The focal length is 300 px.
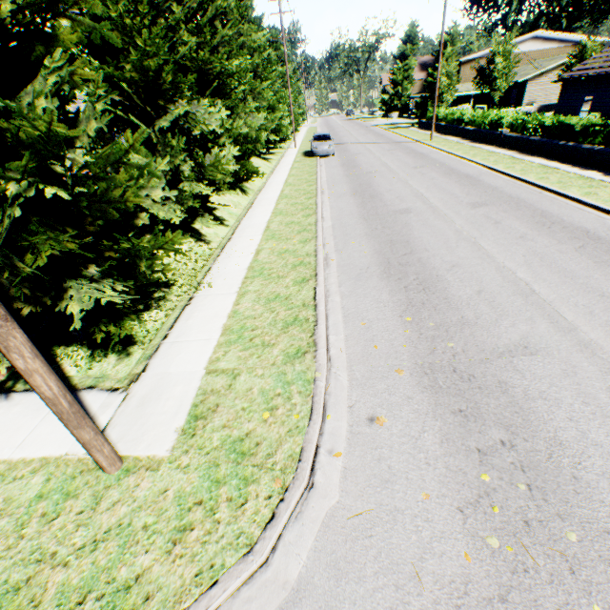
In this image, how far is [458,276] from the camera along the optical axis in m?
7.17

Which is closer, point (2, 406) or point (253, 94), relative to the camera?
point (2, 406)

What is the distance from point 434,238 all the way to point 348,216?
3706 millimetres

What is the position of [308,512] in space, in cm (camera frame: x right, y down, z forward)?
(4, 227, 334)

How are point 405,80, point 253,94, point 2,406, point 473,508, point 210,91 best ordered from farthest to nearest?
point 405,80
point 253,94
point 210,91
point 2,406
point 473,508

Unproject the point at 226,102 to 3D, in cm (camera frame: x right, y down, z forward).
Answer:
(-335, -863, 1300)

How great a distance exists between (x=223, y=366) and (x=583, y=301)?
6942 millimetres

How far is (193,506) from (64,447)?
2.29m

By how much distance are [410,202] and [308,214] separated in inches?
165

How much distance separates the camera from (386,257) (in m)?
8.44

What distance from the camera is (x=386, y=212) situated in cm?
1173

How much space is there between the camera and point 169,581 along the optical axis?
2900mm

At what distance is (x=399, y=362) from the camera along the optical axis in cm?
510

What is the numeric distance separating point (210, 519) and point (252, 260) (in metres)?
6.76

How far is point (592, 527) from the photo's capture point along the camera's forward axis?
9.74 ft

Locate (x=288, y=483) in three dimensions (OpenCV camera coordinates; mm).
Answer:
(-194, 2075, 3541)

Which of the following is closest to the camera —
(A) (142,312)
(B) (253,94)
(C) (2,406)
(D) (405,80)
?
(C) (2,406)

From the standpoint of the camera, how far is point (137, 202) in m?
4.75

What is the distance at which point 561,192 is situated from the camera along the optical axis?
11188 millimetres

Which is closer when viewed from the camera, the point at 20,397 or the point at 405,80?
the point at 20,397

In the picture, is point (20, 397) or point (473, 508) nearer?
point (473, 508)

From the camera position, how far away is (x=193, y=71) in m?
11.9

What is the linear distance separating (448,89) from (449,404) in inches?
1643
